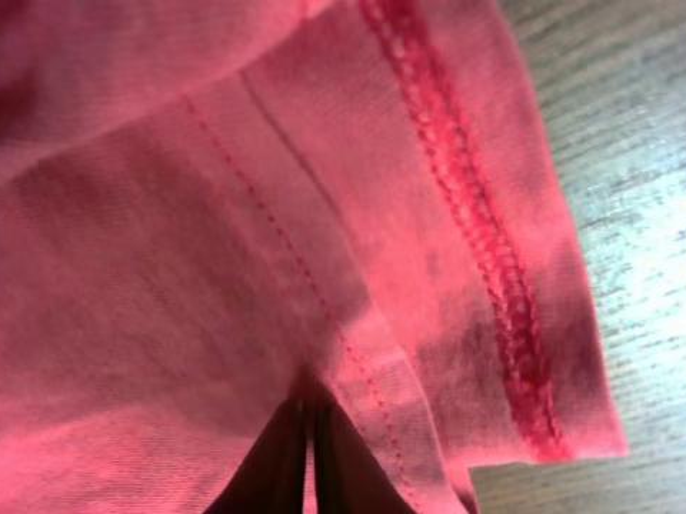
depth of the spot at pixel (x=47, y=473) roughly 4.2 inches
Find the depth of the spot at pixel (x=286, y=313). roughly 3.4 inches
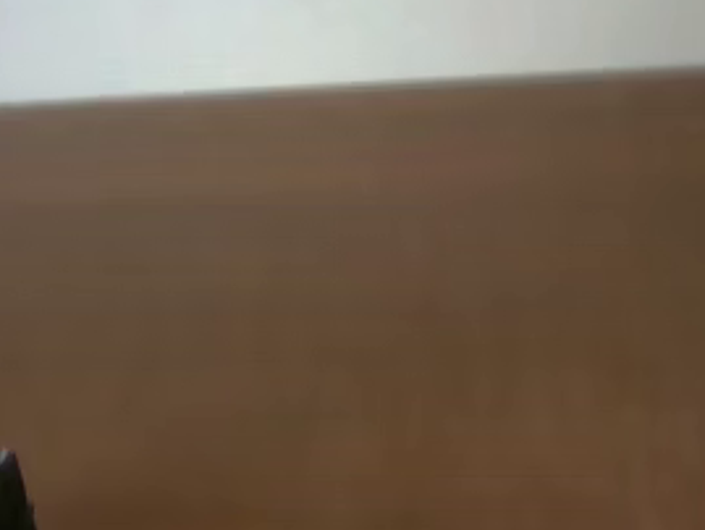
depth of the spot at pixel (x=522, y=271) roughly 16.2 inches
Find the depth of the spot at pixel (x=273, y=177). roughly 20.3 inches
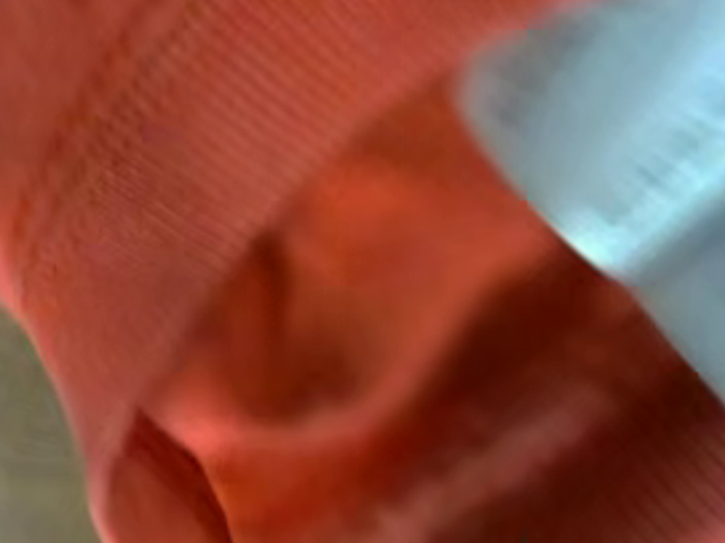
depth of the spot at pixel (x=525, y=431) roughly 5.9 inches
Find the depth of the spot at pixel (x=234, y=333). roughly 5.4 inches
